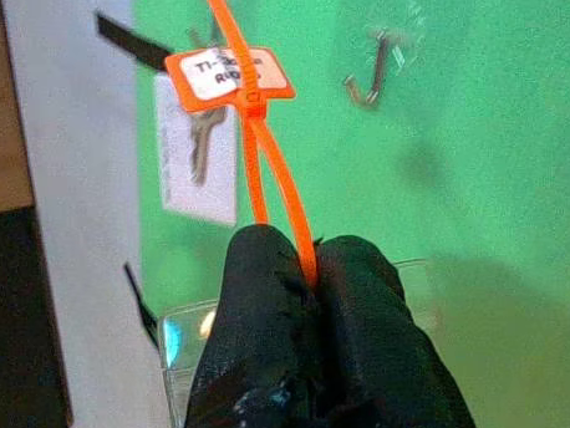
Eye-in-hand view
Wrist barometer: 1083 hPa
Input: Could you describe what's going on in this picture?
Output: Two black gripper fingers reach in from the bottom, with an orange plastic strip running down between their tips. The strip belongs to a tag with handwriting on a white patch, and a key and a white card are nearby. Behind them is a bright green surface with a metal hook, beside a pale strip on the left.
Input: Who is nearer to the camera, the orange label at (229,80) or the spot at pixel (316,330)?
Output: The spot at pixel (316,330)
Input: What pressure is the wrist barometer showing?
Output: The wrist barometer is showing 1083 hPa.
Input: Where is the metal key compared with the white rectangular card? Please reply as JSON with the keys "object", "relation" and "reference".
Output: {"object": "metal key", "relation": "in front of", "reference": "white rectangular card"}
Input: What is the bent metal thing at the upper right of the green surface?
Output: A metal hook
